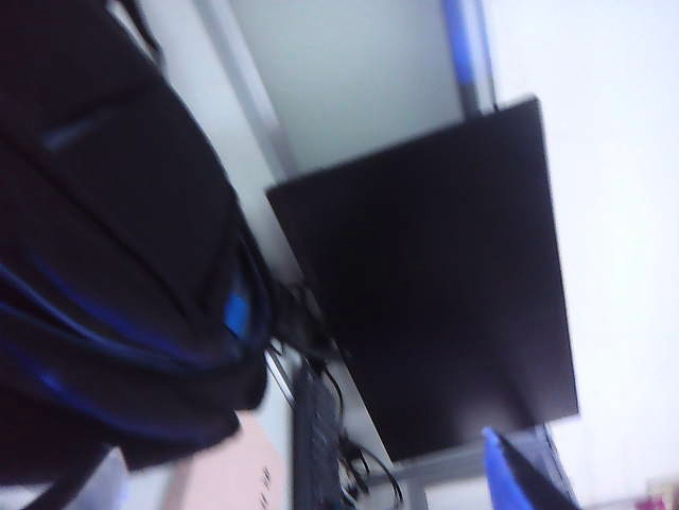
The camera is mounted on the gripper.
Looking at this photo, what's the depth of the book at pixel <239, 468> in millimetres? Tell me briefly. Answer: Estimated at 446 mm.
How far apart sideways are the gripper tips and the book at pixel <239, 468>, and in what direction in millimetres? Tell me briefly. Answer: Something like 94 mm left.
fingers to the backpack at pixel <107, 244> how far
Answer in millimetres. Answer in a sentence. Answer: It measures 137 mm.
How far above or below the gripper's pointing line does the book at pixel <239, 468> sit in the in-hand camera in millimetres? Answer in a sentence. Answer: I'd say 307 mm down.
